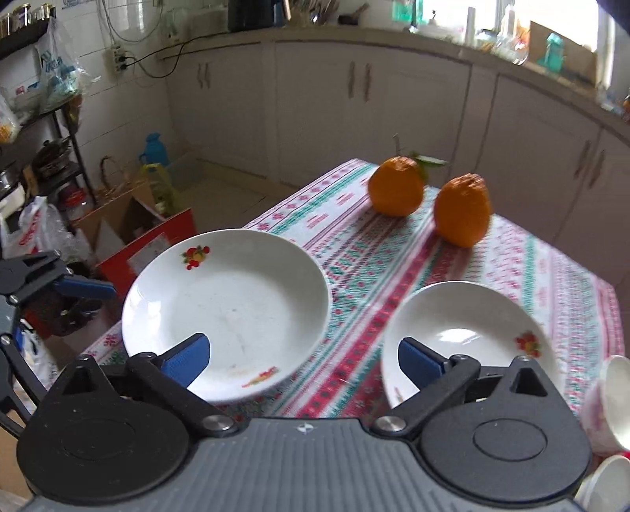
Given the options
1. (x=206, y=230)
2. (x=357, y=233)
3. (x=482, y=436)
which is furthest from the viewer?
(x=206, y=230)

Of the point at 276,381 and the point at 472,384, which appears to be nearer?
the point at 472,384

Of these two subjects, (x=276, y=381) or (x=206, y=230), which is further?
(x=206, y=230)

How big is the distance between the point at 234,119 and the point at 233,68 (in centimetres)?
27.2

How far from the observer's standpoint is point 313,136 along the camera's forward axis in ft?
3.65

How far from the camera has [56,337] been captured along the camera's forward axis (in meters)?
0.63

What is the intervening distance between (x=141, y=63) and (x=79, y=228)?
1.07 m

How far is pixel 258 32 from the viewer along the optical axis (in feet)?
2.90

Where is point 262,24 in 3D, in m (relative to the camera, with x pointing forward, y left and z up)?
(0.908, 0.179, 1.041)

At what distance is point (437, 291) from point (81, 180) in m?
1.56

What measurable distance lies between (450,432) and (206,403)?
0.06m

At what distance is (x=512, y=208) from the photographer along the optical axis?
80.6 cm

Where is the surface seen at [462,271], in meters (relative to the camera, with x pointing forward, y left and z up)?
(0.315, -0.189, -0.001)

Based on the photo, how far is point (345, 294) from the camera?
11.37 inches

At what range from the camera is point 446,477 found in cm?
3.6

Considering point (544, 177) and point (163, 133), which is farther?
point (163, 133)

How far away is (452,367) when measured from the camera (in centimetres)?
8.7

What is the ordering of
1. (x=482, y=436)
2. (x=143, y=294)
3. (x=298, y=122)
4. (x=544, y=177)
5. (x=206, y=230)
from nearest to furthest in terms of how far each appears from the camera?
(x=482, y=436), (x=143, y=294), (x=544, y=177), (x=298, y=122), (x=206, y=230)

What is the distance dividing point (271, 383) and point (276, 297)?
106 millimetres

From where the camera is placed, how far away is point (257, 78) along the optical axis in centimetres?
106.0

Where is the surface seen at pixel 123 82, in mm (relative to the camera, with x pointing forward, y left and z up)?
(1122, 984, 1020)

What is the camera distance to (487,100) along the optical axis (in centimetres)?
65.3

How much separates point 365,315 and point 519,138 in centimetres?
85.0
